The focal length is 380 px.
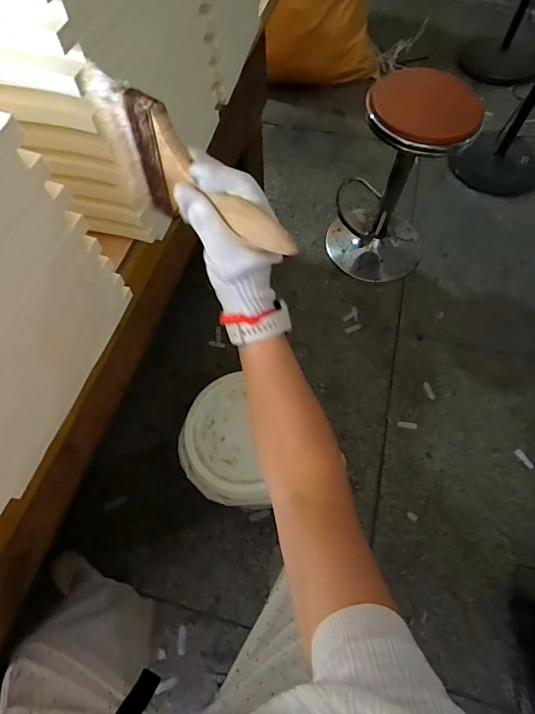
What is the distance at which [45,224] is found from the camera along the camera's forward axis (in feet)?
1.053

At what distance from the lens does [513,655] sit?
3.076 ft

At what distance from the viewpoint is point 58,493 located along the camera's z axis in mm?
611

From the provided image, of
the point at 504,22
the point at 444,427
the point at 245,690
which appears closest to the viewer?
the point at 245,690

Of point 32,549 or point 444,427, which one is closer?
point 32,549

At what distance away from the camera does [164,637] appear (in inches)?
38.25

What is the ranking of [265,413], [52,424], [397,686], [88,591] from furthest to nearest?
[88,591], [52,424], [265,413], [397,686]

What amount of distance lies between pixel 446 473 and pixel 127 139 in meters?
1.146

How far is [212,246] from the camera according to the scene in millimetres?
312

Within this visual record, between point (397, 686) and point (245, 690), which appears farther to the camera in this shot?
point (245, 690)

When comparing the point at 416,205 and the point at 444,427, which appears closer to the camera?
the point at 444,427

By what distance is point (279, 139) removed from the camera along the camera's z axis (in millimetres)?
1759

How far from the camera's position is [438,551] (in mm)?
1054

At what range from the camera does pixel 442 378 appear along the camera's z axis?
1.270 m

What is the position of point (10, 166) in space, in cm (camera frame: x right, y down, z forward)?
(-18.8, -14.0, 27.5)

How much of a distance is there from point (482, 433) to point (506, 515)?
23.8 centimetres

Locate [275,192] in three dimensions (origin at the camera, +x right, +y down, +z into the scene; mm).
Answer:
(33, -705, 1609)

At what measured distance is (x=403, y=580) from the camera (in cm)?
101.6

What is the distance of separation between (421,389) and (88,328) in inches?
42.90

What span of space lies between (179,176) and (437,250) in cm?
133.6

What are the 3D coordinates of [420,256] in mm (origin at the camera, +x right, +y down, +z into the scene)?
(586, -384, 1442)

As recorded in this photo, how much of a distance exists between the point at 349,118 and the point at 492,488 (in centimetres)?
164.9

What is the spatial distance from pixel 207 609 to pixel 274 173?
164.2cm
